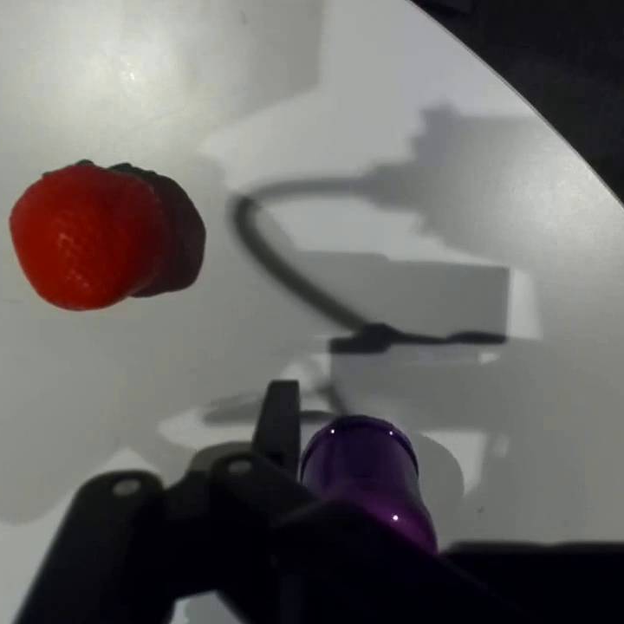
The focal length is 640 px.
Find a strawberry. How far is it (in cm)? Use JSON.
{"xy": [108, 232], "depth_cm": 18.3}
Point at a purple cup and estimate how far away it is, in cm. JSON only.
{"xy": [359, 466], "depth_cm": 21.5}
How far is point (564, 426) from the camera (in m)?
0.249
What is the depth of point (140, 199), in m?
0.196
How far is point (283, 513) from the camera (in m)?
0.097
